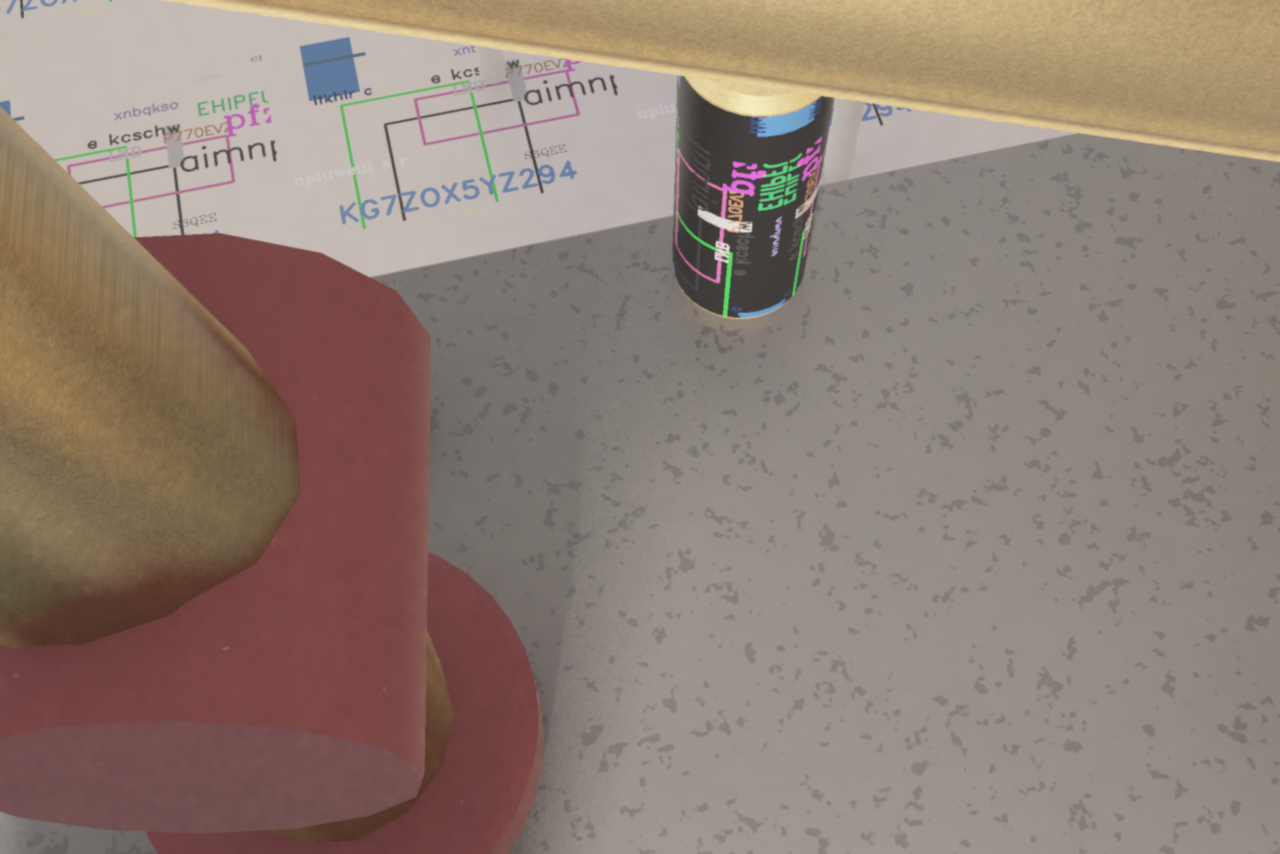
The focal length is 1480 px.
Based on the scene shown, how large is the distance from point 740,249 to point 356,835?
24.1 cm

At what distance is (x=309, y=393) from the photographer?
0.32m

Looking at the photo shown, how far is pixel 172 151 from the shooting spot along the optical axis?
5.016 feet

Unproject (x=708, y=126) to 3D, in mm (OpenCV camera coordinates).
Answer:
(22, -98, 482)

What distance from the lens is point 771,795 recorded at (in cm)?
50.1

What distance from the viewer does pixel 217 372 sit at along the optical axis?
28.1 centimetres

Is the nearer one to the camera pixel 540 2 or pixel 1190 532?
pixel 540 2

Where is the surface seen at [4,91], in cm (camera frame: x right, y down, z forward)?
(-67.2, -35.5, 156.5)

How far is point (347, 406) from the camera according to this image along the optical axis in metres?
0.32

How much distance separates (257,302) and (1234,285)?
16.52 inches

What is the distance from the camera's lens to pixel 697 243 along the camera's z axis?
1.790 ft

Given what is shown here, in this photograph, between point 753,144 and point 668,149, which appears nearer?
point 753,144

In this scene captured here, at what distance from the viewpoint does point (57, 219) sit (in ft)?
0.78

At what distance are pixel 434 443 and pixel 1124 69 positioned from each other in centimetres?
43.3

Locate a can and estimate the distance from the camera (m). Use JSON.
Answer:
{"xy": [745, 193], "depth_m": 0.506}

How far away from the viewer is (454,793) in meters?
0.47

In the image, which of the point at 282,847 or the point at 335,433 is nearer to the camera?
the point at 335,433

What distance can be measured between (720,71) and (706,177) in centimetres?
35.7
